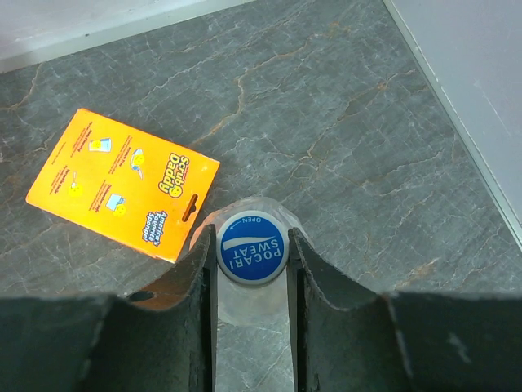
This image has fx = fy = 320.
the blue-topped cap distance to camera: 12.4 cm
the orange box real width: 10.1 cm
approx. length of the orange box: 14.9 cm
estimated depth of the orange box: 29.4 cm
